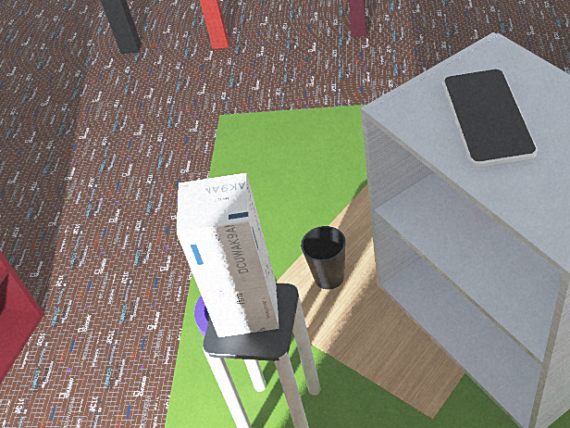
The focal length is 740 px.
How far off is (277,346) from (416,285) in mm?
378

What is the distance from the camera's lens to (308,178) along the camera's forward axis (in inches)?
52.66

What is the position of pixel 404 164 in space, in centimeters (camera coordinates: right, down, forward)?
(16.2, -6.7, 99.4)

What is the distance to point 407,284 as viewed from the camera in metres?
1.14

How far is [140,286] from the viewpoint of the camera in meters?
2.32

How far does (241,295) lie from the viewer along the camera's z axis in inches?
31.01

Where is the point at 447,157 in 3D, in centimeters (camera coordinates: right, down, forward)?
(18.1, -6.2, 81.4)

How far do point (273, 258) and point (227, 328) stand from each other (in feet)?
1.32

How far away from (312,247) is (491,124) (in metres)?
0.41

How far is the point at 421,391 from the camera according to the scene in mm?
1028

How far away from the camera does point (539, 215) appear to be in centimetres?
74.1

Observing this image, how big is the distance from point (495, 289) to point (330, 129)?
601mm

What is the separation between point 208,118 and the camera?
110.66 inches

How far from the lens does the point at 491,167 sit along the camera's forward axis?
0.80 metres

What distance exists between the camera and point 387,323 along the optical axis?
110.9 cm

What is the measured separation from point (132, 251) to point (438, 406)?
5.196 ft

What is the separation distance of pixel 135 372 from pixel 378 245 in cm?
124.7

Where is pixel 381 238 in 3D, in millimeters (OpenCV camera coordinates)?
(141, 36, 1069)
